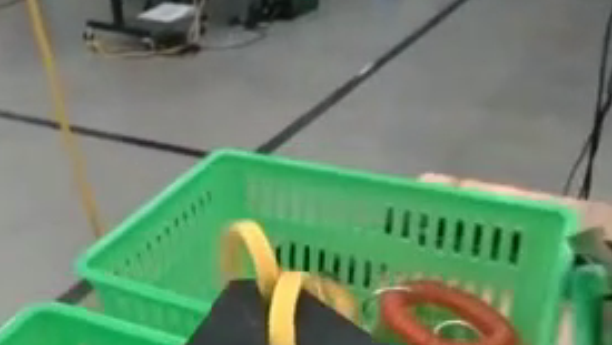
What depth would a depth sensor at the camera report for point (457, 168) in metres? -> 2.80
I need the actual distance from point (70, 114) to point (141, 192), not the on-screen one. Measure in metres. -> 0.92
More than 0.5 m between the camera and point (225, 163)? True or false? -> false
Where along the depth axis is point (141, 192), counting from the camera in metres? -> 2.59
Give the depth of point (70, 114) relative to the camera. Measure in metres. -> 3.28
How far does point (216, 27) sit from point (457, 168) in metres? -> 2.31
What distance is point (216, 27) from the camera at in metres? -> 4.60
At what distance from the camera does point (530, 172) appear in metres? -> 2.77
